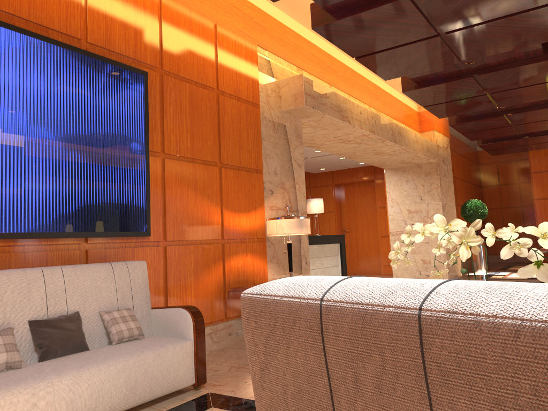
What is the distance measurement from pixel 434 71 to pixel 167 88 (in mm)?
4179

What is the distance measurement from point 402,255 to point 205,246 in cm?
290

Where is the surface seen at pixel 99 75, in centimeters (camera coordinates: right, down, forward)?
(-139, -89, 378)

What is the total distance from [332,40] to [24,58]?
330 cm

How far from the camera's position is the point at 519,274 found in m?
1.99

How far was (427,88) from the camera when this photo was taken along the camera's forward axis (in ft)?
23.9

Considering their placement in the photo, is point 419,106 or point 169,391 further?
point 419,106

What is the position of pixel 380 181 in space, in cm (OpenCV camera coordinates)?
(297, -15, 1324)

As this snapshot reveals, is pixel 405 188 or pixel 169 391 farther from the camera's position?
pixel 405 188

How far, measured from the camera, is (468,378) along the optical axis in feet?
1.42

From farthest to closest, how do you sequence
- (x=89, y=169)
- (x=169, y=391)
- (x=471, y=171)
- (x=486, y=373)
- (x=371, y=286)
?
(x=471, y=171)
(x=89, y=169)
(x=169, y=391)
(x=371, y=286)
(x=486, y=373)

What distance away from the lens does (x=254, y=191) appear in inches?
214

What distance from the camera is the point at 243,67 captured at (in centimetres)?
554

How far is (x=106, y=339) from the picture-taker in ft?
10.6

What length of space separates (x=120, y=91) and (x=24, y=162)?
1045mm

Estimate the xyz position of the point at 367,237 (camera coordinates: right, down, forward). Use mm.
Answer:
(2701, 1469, 13715)

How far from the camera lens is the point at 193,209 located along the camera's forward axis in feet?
15.1

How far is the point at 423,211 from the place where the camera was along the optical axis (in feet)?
36.7

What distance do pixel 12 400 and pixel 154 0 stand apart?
3.51 meters

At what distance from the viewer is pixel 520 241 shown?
2.01 meters

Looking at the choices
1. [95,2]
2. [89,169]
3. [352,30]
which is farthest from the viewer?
[352,30]

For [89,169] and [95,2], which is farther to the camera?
[95,2]

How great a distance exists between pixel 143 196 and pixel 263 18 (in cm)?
316
